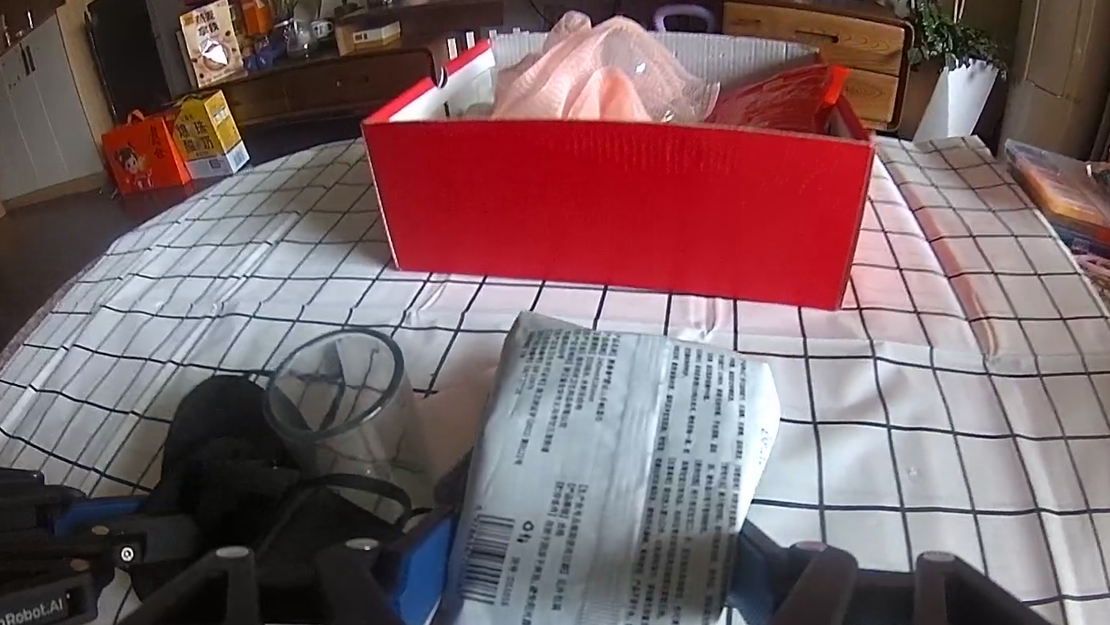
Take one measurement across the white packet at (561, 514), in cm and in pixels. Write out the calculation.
Actual size ~ 6.0 cm
Opposite edges: (467, 490), (730, 557)
Size in pixels = sqrt((730 - 467)**2 + (557 - 490)**2) = 271 px
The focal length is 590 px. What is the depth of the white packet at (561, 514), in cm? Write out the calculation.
Distance from the camera = focal length * actual size / size in pixels = 590 * 6.0 / 271 = 13.1 cm
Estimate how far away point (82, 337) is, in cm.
35.0
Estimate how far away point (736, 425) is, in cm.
13.2
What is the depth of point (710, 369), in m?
0.140
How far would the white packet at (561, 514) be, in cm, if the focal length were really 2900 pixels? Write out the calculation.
Distance from the camera = focal length * actual size / size in pixels = 2900 * 6.0 / 271 = 64.2 cm
